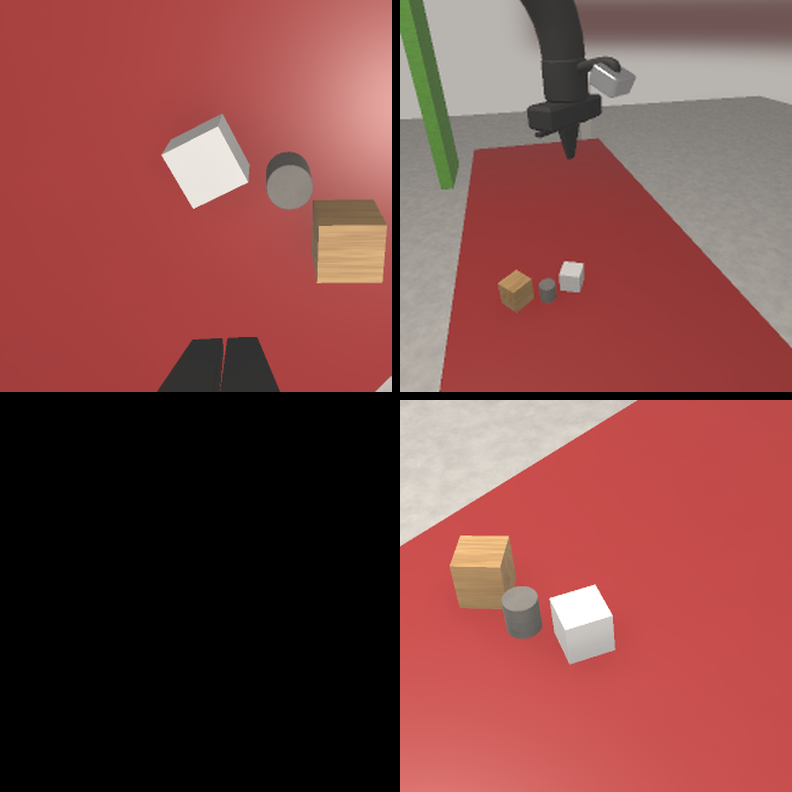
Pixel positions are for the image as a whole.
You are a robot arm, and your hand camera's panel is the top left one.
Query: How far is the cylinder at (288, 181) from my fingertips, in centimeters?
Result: roughly 27.2 centimeters
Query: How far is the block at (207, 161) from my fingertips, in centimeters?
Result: roughly 26.4 centimeters
